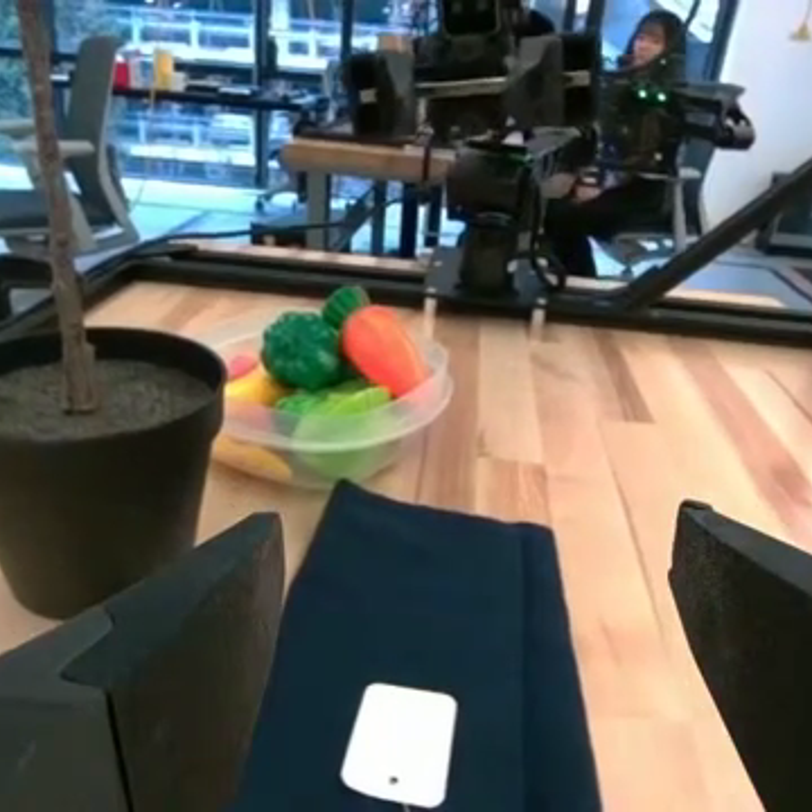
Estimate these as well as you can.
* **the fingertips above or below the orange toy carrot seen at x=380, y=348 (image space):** Below
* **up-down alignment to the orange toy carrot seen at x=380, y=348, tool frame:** Down 6 centimetres
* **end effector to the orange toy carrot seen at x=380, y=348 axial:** 34 centimetres
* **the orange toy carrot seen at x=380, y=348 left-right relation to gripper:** Left
